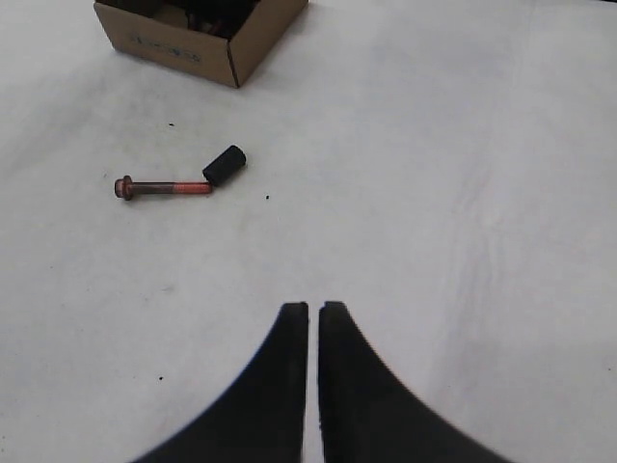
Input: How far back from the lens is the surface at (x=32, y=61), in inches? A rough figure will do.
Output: Depth: 19 inches.
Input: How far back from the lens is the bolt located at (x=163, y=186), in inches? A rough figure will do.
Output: Depth: 15 inches.
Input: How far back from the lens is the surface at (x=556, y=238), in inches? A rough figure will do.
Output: Depth: 13 inches.
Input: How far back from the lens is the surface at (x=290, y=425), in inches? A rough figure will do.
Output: Depth: 3 inches.
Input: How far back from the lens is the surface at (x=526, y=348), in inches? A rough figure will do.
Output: Depth: 12 inches.
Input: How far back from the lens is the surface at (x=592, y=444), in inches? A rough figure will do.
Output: Depth: 11 inches.
